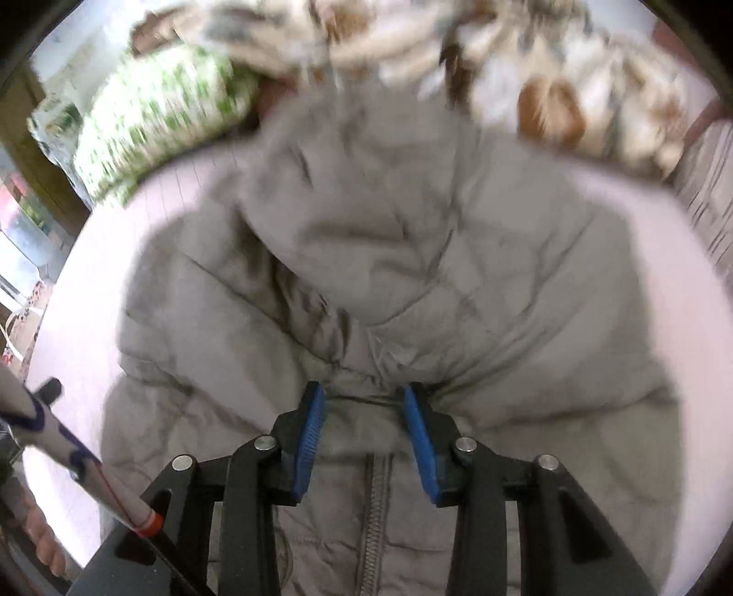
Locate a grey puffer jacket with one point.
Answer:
(376, 257)

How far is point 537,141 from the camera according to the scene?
1.006ft

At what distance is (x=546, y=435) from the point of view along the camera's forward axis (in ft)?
0.45

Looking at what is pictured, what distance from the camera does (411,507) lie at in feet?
0.45

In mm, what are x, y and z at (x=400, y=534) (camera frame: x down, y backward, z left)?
(130, -129, -22)

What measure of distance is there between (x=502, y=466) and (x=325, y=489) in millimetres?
123

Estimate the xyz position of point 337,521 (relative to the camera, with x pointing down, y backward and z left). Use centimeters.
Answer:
(12.5, -13.7, 1.5)

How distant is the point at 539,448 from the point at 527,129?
417 millimetres

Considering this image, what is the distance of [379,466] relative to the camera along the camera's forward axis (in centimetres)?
15.2

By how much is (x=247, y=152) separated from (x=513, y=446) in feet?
1.78

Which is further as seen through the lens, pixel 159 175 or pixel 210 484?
pixel 159 175

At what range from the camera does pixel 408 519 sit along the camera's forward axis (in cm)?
13.3

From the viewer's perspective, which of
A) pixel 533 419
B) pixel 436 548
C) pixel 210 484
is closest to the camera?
pixel 210 484

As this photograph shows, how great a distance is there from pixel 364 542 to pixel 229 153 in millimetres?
561

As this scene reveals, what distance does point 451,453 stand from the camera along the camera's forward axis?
7.3 centimetres

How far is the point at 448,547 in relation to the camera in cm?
12.0

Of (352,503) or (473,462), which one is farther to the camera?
(352,503)

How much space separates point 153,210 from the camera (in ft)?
1.17
